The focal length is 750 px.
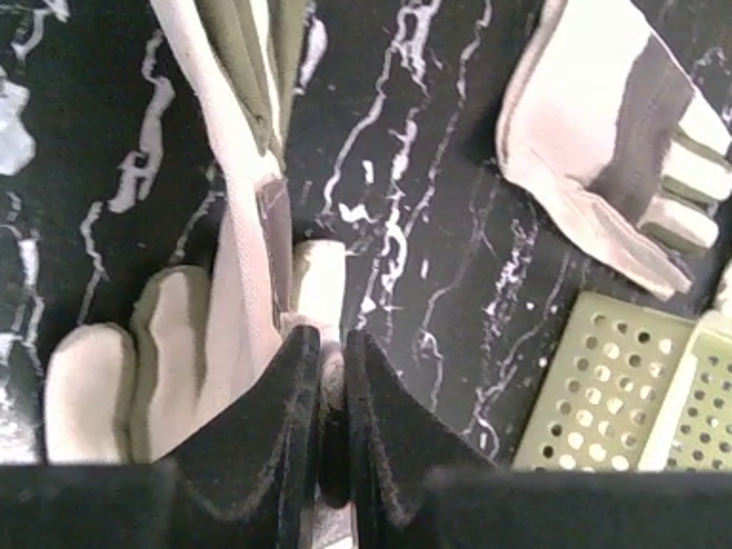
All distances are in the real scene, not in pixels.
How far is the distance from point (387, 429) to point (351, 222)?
261 mm

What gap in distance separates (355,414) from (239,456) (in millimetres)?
22

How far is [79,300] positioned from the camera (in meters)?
0.273

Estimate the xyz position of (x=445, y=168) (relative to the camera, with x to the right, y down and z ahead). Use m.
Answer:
(0.040, -0.054, 0.380)

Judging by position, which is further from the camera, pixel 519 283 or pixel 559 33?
pixel 519 283

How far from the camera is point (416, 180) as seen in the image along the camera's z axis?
36.9cm

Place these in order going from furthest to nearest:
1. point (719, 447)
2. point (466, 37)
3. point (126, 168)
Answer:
point (719, 447) → point (466, 37) → point (126, 168)

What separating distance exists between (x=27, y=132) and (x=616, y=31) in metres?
0.324

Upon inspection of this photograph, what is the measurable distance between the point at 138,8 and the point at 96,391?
0.453 ft

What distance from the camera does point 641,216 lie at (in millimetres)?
497

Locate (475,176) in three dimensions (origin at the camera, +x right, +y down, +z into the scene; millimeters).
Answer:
(58, -52, 396)

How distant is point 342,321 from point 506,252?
0.120 meters

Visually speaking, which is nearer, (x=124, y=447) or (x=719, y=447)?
(x=124, y=447)

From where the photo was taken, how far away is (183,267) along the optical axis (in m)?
0.295

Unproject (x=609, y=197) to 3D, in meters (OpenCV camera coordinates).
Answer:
(0.149, -0.048, 0.464)

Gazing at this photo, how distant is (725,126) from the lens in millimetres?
562

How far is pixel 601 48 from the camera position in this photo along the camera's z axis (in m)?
0.418

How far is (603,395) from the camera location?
1.515ft

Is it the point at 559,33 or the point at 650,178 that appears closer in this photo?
the point at 559,33

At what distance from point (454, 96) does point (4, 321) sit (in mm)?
229

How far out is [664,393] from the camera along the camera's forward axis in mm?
433

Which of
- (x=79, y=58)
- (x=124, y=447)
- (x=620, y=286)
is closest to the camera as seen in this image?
(x=79, y=58)

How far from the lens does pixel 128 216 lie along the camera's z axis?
27.7cm
